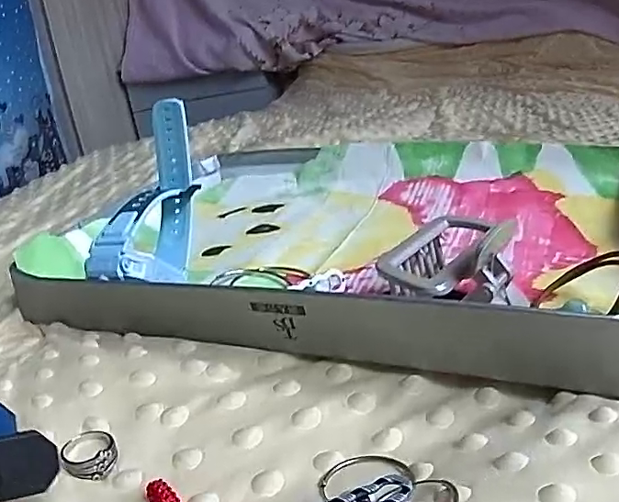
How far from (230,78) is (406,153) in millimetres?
1054

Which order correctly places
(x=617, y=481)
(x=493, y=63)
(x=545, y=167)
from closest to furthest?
1. (x=617, y=481)
2. (x=545, y=167)
3. (x=493, y=63)

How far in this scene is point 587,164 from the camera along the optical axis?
369mm

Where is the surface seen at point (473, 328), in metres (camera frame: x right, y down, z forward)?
(0.056, 0.025, 0.187)

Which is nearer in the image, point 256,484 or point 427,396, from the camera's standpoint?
point 256,484

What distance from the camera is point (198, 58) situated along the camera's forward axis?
1.36 meters

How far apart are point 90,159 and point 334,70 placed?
2.348 ft

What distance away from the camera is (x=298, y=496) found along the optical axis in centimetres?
16.1

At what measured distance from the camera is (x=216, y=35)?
4.427 feet

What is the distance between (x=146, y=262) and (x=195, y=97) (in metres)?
1.26

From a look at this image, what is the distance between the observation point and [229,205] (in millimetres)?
438

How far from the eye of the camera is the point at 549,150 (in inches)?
15.05

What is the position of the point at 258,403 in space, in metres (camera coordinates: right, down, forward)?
(-0.019, 0.056, 0.202)

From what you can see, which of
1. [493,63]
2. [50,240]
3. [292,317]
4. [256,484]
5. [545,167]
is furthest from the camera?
[493,63]

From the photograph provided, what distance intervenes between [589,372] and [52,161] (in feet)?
4.19

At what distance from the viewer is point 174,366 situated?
0.22m

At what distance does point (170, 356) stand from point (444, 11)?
1225 millimetres

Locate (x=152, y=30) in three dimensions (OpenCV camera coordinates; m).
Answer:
(-0.409, -0.623, 1.431)

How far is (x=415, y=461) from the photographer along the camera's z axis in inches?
6.70

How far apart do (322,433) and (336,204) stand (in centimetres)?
24.1

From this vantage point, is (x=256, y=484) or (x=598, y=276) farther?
(x=598, y=276)

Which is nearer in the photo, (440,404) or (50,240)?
(440,404)

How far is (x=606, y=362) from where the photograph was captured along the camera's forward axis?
174mm
